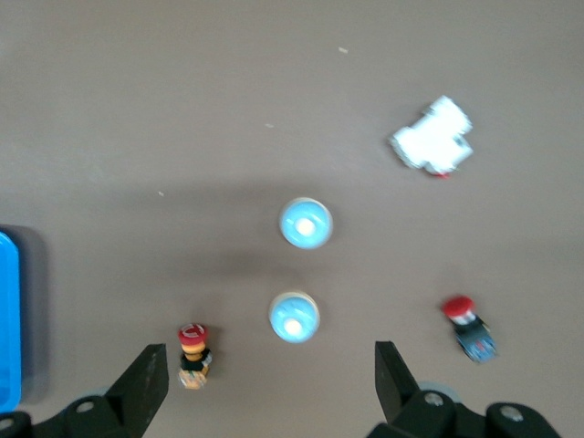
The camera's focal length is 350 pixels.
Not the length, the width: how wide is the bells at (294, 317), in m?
0.064

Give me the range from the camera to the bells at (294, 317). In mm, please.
439

